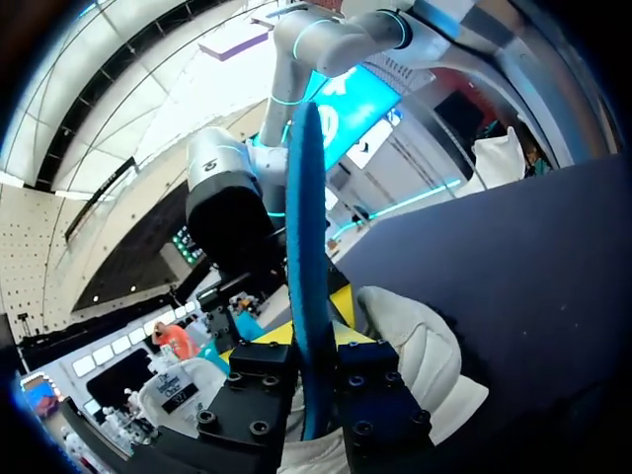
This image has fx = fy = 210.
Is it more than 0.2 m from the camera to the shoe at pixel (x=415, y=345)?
No.
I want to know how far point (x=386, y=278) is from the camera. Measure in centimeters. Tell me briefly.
Along the camera's viewing axis, point (x=386, y=278) is 41.3 cm out.
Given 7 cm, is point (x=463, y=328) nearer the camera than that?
No.
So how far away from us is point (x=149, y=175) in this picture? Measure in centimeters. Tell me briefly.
The range from the camera to point (x=149, y=175) is 485.7 cm.
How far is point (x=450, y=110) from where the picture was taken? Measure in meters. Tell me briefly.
In this image, the depth of point (x=450, y=110) is roughly 1.235 m.
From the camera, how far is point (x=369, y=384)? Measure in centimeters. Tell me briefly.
The z-distance from the camera to point (x=369, y=384) is 6.0 cm.
